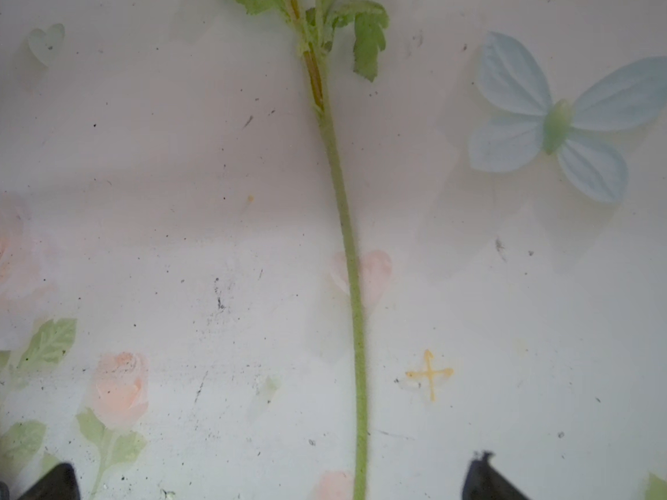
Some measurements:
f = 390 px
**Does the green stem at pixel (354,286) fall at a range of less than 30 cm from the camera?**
yes

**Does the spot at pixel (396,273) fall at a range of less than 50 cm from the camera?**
yes

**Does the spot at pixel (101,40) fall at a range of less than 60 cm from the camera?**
yes

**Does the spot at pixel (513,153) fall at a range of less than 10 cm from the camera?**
no

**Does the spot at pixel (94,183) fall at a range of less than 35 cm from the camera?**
yes

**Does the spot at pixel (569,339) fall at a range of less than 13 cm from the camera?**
no

